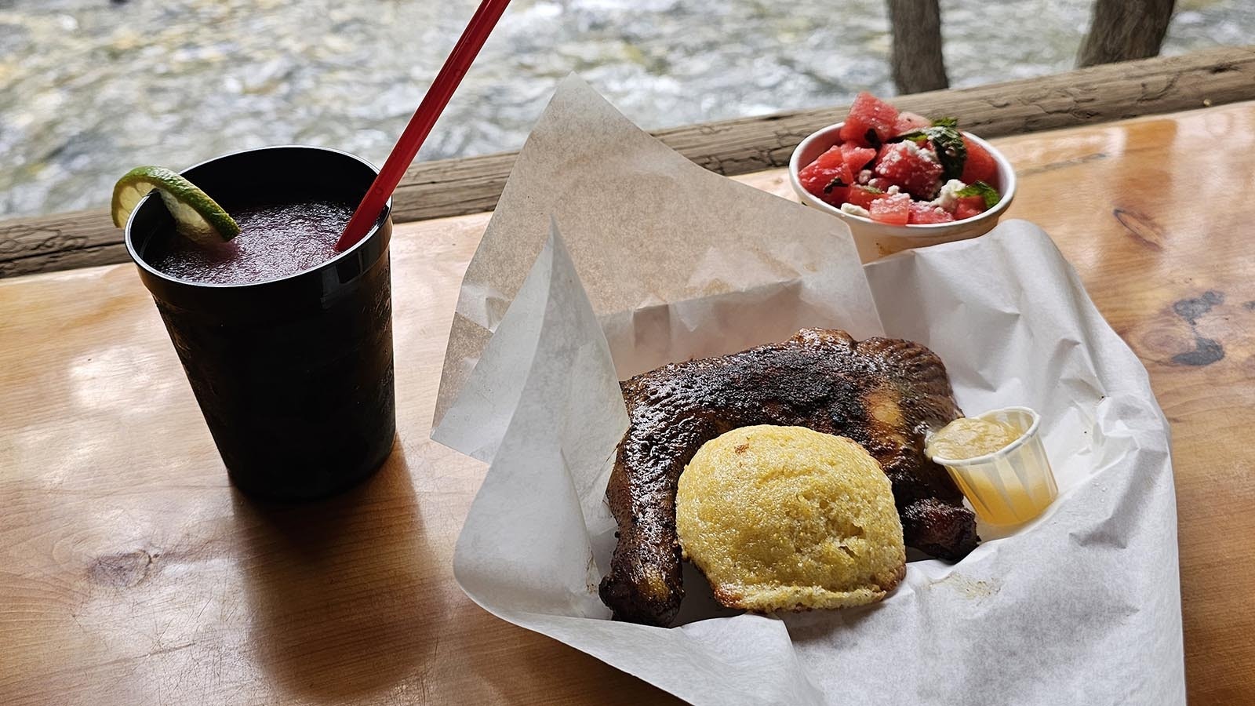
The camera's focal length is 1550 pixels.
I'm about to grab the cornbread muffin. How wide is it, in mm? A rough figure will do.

80

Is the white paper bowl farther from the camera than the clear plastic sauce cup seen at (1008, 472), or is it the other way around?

white paper bowl

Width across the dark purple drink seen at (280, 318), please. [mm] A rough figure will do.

78

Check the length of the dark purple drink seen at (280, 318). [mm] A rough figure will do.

123

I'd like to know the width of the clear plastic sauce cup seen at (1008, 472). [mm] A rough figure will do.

43

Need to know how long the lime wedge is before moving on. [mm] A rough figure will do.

45

